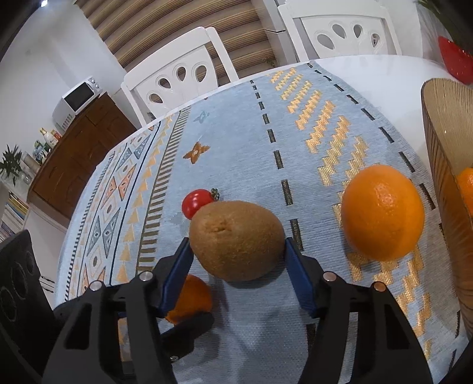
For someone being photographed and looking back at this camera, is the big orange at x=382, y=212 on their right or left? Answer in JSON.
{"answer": "left"}
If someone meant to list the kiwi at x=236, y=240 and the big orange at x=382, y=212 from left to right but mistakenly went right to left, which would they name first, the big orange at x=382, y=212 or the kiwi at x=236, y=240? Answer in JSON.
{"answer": "the big orange"}
